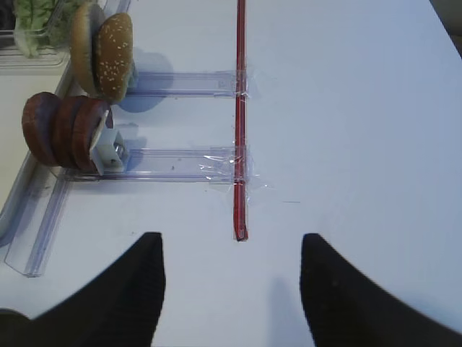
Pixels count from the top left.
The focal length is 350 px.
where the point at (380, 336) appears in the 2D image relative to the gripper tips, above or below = below
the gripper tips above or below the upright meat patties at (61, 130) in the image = below
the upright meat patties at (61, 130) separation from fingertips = 20.8 centimetres
